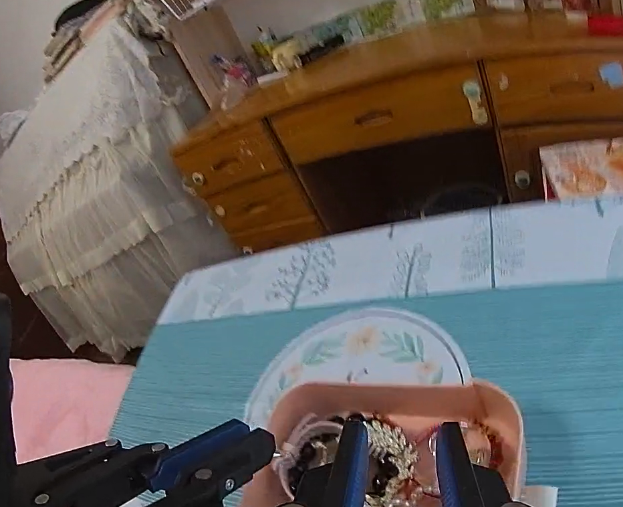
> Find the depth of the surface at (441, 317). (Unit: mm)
about 326mm
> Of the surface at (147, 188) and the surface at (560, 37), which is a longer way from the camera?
the surface at (147, 188)
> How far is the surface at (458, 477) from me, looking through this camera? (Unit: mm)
about 78mm
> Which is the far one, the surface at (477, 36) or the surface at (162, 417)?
the surface at (477, 36)
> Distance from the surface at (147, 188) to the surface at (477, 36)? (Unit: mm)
about 970mm
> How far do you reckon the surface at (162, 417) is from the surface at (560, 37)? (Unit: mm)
about 881mm
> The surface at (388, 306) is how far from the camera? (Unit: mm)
about 365mm
